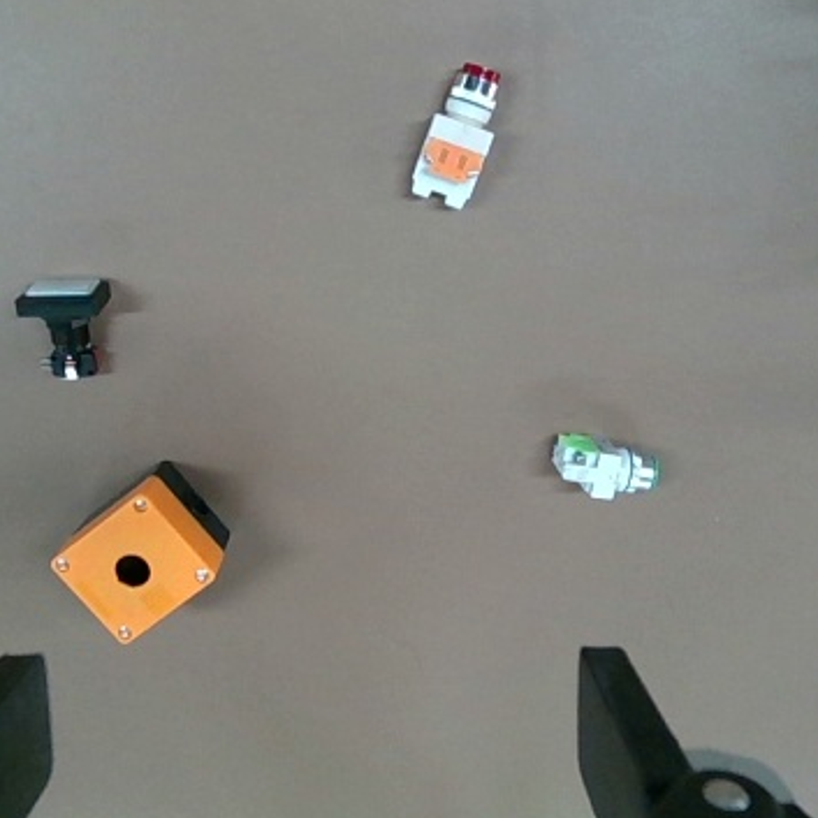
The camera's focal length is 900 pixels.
* **the orange box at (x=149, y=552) lateral displacement from the gripper axis (meters; positive means right):** -0.13
* **the orange box offset from the gripper tips along pointing direction (meters):** 0.37
